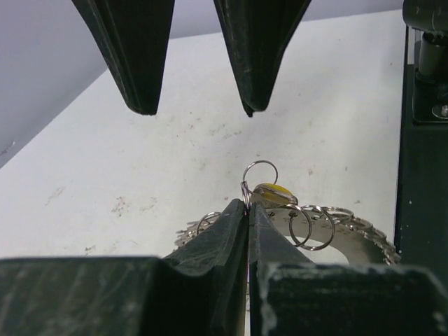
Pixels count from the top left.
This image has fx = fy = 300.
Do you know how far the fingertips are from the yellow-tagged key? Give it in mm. About 13 millimeters.
